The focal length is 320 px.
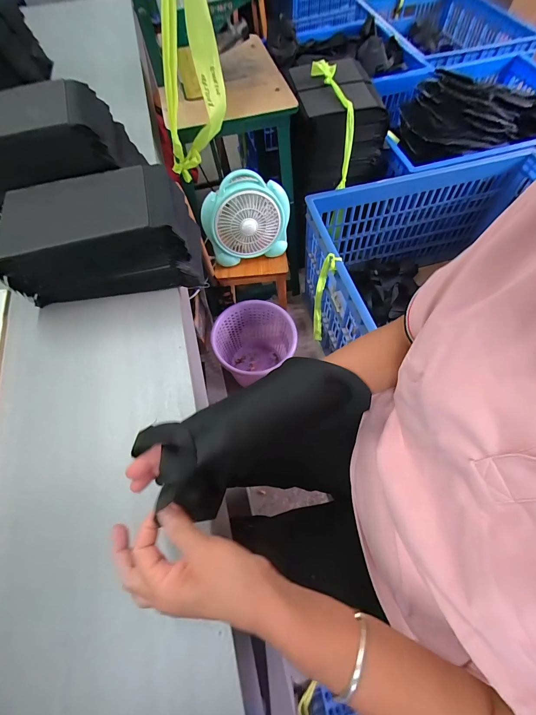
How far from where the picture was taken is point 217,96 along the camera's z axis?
72.3 centimetres

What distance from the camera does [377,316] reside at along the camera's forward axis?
1242 mm

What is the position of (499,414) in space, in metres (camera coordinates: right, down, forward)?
(0.150, 0.037, 0.207)

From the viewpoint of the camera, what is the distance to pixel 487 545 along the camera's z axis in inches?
8.56

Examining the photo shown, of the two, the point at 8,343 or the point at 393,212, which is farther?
the point at 393,212

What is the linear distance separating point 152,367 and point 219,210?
1.741 ft

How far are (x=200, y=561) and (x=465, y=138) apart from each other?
1.42 meters

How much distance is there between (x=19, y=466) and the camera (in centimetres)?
42.4

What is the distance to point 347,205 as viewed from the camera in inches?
41.11

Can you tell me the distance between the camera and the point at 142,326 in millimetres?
522

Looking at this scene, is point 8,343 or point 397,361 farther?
point 8,343

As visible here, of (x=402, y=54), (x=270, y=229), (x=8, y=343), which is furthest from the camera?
(x=402, y=54)

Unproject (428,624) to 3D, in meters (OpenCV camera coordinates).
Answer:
(0.161, 0.268, 0.320)

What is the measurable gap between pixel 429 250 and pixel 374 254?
0.27 metres

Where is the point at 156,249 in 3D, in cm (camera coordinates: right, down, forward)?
(-17.1, -16.6, 49.2)

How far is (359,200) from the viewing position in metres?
1.04

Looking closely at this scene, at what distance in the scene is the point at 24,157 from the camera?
0.52m

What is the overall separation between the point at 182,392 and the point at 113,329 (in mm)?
166

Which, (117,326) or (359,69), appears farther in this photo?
(359,69)

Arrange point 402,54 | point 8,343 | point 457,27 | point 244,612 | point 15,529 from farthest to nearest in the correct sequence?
point 457,27 > point 402,54 > point 8,343 > point 15,529 > point 244,612

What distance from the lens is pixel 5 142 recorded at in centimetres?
49.8

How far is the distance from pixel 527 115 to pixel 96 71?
56.38 inches

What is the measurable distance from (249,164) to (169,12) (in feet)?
3.88
